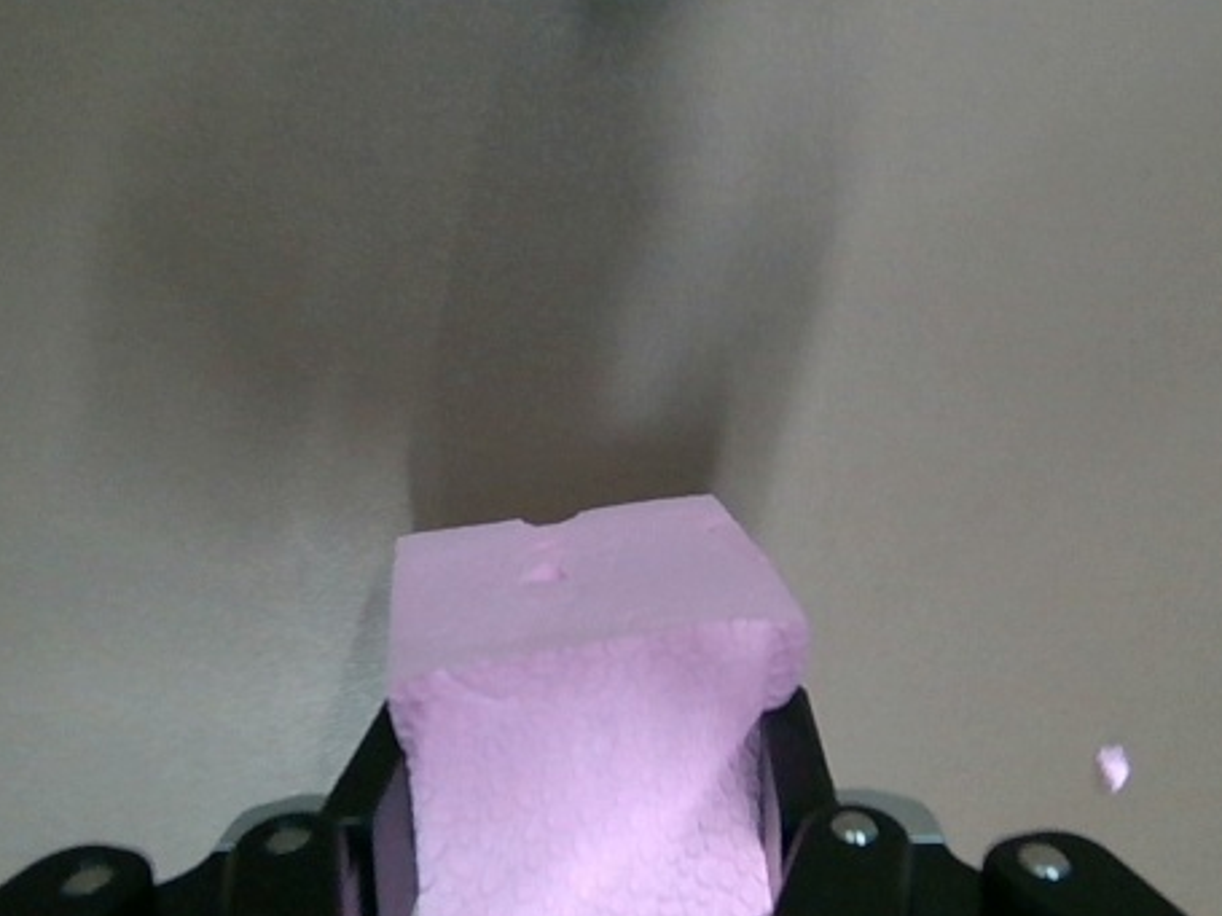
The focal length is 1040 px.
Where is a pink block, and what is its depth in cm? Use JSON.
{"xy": [586, 670], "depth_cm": 13.7}
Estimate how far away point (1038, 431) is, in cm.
23.7
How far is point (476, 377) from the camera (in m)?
0.209
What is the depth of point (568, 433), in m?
0.214
